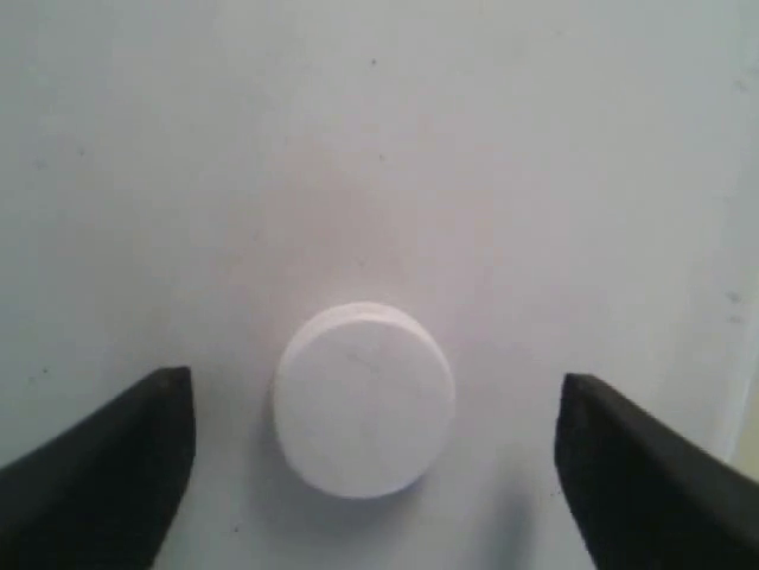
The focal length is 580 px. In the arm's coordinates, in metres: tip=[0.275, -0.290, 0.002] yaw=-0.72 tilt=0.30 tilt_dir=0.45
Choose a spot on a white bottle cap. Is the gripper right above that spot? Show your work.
White bottle cap: pixel (364, 403)
Going straight down, the gripper lands at: (382, 407)
Gap right in the image: about -0.003 m
Gap up in the image: about 0.001 m
Image right, in the arm's axes = (cos(yaw), sin(yaw)) = (cos(-0.72), sin(-0.72)) = (0.752, -0.659)
Image up, in the arm's axes = (-sin(yaw), cos(yaw)) = (0.659, 0.752)
Move = gap right * image right + gap up * image up = -0.003 * (0.752, -0.659) + 0.001 * (0.659, 0.752) = (-0.002, 0.003) m
Target = tip + move = (0.275, -0.290) + (-0.002, 0.003) = (0.273, -0.287) m
Distance to move = sqrt((-0.002)^2 + 0.003^2) = 0.004 m
Lined up (within 0.02 m)? 0.004 < 0.02, so yes
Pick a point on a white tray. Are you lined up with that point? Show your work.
White tray: pixel (357, 143)
Going straight down, the gripper lands at: (382, 407)
Gap right in the image: about -0.004 m
Gap up in the image: about 0.056 m
Image right, in the arm's axes = (cos(yaw), sin(yaw)) = (cos(-0.72), sin(-0.72)) = (0.752, -0.659)
Image up, in the arm's axes = (-sin(yaw), cos(yaw)) = (0.659, 0.752)
Move = gap right * image right + gap up * image up = -0.004 * (0.752, -0.659) + 0.056 * (0.659, 0.752) = (0.034, 0.045) m
Target = tip + move = (0.275, -0.290) + (0.034, 0.045) = (0.309, -0.245) m
Distance to move = sqrt(0.034^2 + 0.045^2) = 0.056 m
Lined up (within 0.02 m)? 0.056 >= 0.02, so no
